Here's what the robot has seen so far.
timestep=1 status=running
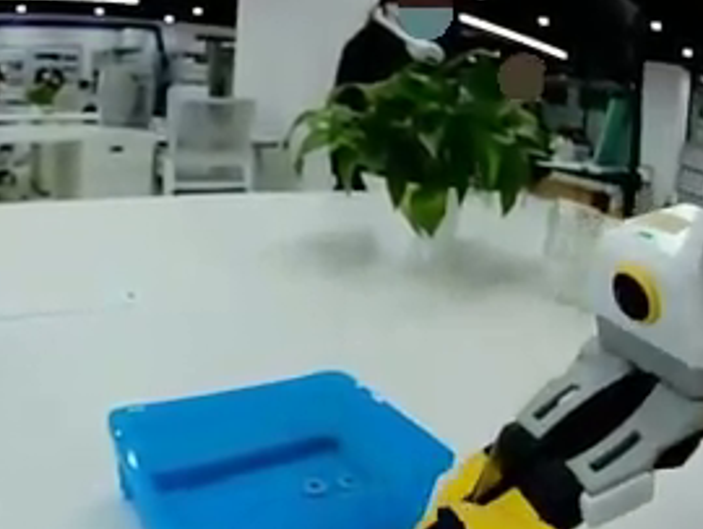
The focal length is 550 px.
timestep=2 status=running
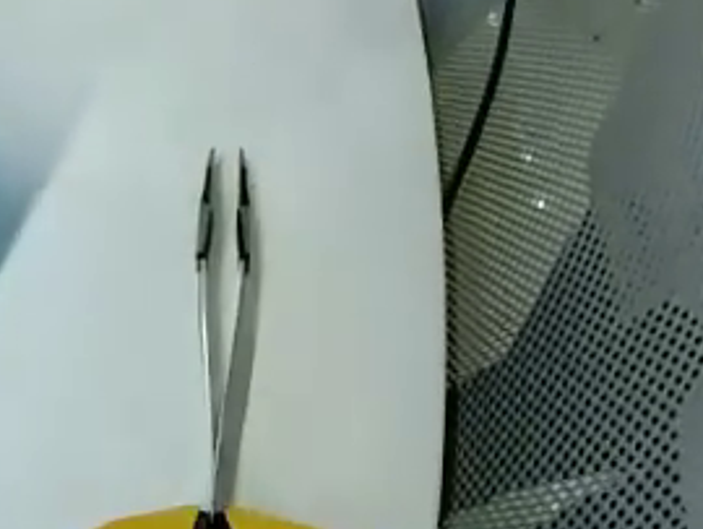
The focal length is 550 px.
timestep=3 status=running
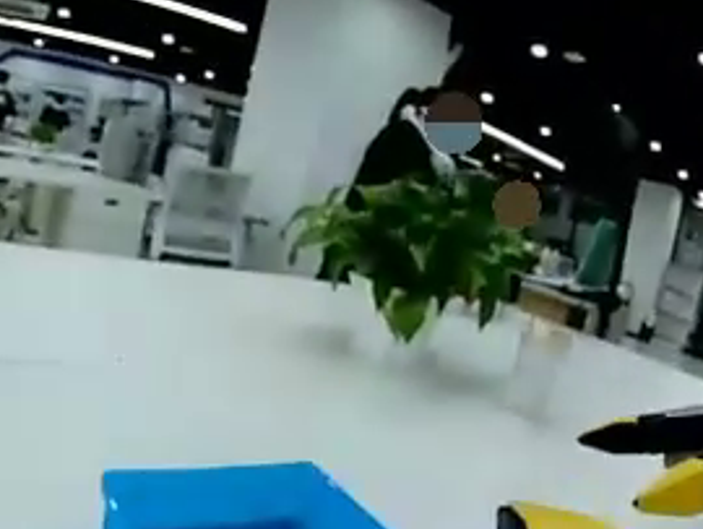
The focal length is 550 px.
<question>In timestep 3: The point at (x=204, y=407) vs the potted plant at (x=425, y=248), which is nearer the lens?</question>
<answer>point at (x=204, y=407)</answer>
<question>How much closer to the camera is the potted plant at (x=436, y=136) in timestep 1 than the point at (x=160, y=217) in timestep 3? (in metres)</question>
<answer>2.13</answer>
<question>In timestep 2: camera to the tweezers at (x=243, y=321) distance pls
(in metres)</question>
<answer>0.15</answer>
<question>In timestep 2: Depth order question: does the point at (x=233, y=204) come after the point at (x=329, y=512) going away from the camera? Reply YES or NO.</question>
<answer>YES.</answer>
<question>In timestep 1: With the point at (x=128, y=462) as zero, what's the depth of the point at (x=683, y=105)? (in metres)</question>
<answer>4.79</answer>
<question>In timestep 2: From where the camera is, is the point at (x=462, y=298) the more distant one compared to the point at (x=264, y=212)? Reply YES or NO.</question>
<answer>YES.</answer>
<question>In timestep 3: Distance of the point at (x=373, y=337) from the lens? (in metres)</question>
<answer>1.05</answer>
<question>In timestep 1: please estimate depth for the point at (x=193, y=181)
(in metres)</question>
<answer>2.88</answer>
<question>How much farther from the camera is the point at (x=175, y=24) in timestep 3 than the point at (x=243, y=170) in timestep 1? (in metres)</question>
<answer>1.69</answer>
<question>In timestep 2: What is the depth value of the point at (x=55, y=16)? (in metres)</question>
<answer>0.21</answer>
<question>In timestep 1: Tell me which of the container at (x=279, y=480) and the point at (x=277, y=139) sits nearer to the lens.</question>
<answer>container at (x=279, y=480)</answer>
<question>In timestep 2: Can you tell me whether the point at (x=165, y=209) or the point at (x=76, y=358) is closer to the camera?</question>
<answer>point at (x=76, y=358)</answer>
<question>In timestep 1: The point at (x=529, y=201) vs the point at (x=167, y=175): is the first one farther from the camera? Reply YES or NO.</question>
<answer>NO.</answer>
